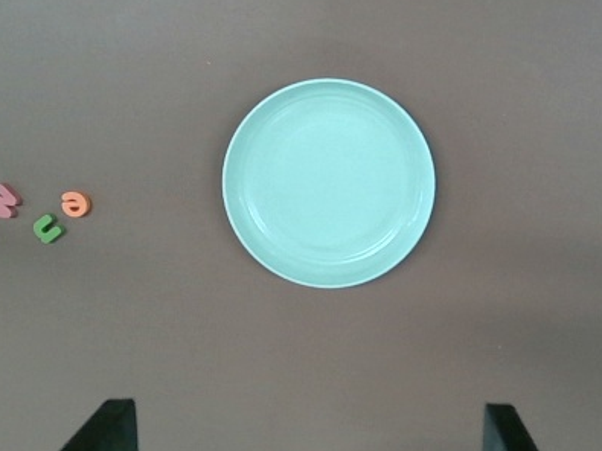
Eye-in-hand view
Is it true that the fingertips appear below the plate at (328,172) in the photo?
yes

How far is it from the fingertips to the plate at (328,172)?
16.3 inches

